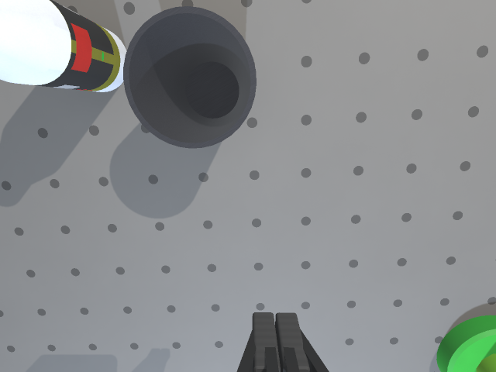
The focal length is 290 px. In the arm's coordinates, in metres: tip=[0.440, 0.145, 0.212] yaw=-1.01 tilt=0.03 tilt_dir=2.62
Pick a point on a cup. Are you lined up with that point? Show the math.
Cup: at (189, 77)
Going straight down, the gripper lands at: (262, 190)
Gap right in the image: about -0.060 m
Gap up in the image: about 0.092 m
Image right, in the arm's axes = (cos(yaw), sin(yaw)) = (cos(-1.01), sin(-1.01)) = (0.532, -0.847)
Image up, in the arm's axes = (-sin(yaw), cos(yaw)) = (0.847, 0.532)
Move = gap right * image right + gap up * image up = -0.060 * (0.532, -0.847) + 0.092 * (0.847, 0.532) = (0.046, 0.100) m
Target = tip + move = (0.440, 0.145) + (0.046, 0.100) = (0.486, 0.245) m
Distance to move = sqrt(0.046^2 + 0.100^2) = 0.110 m
Lined up (within 0.02 m)? 0.110 >= 0.02, so no
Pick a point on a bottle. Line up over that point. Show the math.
Bottle: at (57, 48)
Going straight down, the gripper lands at: (262, 190)
Gap right in the image: about -0.110 m
Gap up in the image: about 0.097 m
Image right, in the arm's axes = (cos(yaw), sin(yaw)) = (cos(-1.01), sin(-1.01)) = (0.532, -0.847)
Image up, in the arm's axes = (-sin(yaw), cos(yaw)) = (0.847, 0.532)
Move = gap right * image right + gap up * image up = -0.110 * (0.532, -0.847) + 0.097 * (0.847, 0.532) = (0.024, 0.145) m
Target = tip + move = (0.440, 0.145) + (0.024, 0.145) = (0.464, 0.290) m
Distance to move = sqrt(0.024^2 + 0.145^2) = 0.147 m
Already lined up (within 0.02 m)? 0.147 >= 0.02, so no
